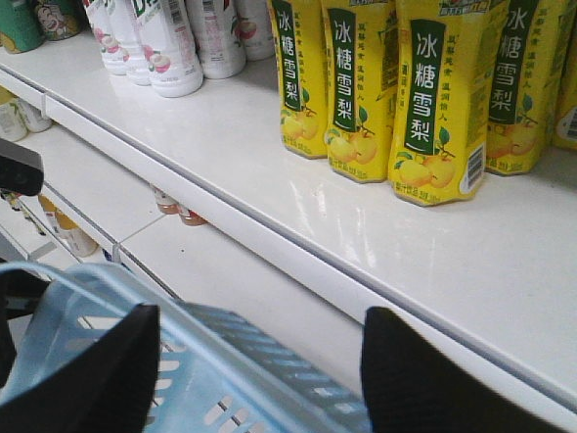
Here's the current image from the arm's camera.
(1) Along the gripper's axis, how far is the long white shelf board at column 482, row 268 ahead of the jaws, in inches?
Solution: 7.3 in or so.
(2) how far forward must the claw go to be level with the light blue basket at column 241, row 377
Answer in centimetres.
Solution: Close to 5.1 cm.
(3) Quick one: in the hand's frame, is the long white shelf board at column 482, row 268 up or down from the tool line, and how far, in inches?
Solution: It's 2.9 in down in the gripper's frame.
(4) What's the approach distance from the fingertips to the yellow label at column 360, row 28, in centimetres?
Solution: I'd say 24.0 cm.
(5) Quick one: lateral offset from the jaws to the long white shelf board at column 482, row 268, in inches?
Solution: Estimate: 5.7 in to the right.
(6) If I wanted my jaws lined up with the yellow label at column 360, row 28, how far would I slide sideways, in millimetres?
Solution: Estimate: 65 mm to the right.
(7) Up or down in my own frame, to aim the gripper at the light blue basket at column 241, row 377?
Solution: Shift down.
